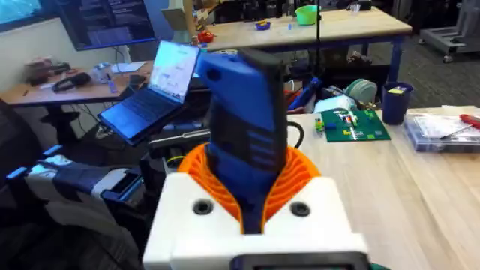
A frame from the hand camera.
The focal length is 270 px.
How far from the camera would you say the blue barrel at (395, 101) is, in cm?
~73.4 cm
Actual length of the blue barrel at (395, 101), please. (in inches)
~4.6 in
